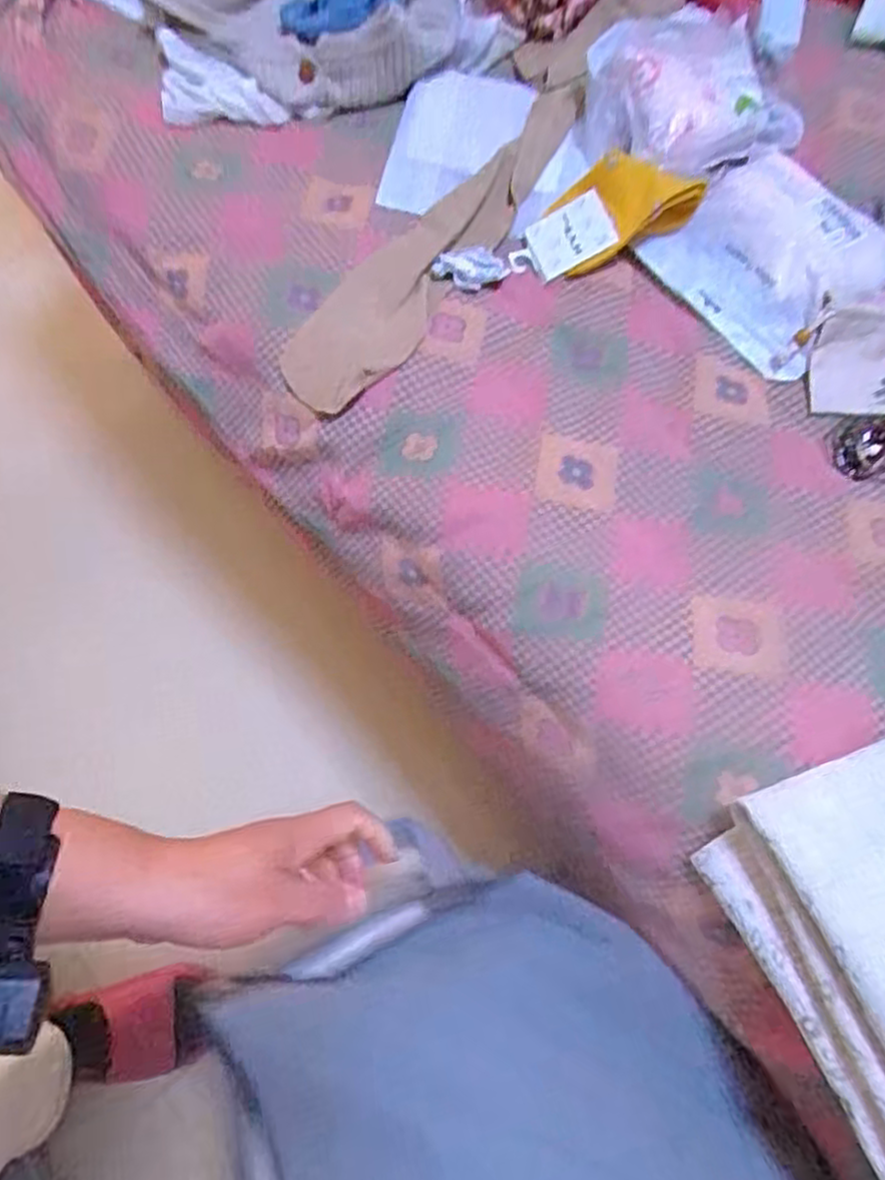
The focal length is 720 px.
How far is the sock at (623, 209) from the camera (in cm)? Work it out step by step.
Edges: (531, 265), (705, 180)
Actual size ≈ 15.9 cm
Size in pixels = √((705 - 531)² + (265 - 180)²) = 194 px
Distance = focal length · actual size / size in pixels = 720 · 15.9 / 194 = 59.0 cm
